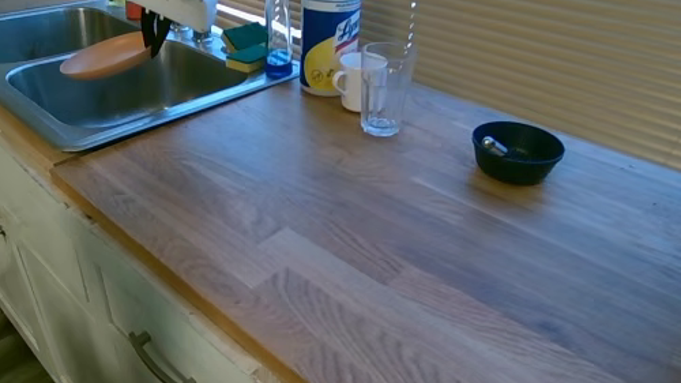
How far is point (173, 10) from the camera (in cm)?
89.6
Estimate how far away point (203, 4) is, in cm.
86.3
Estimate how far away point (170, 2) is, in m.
0.888
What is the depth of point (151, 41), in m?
0.963
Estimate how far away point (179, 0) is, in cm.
88.2
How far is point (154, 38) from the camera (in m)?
0.954
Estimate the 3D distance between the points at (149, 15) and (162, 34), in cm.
3.9
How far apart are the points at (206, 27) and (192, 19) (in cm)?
2.6
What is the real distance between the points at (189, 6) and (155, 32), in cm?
9.9
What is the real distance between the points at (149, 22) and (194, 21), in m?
0.095
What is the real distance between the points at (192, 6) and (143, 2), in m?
0.092
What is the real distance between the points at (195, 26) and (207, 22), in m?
0.027
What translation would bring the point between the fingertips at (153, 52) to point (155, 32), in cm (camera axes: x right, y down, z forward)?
1.6, -2.6, -4.4
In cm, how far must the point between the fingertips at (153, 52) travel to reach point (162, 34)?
5.4
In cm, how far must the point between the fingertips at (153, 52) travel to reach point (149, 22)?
6.6
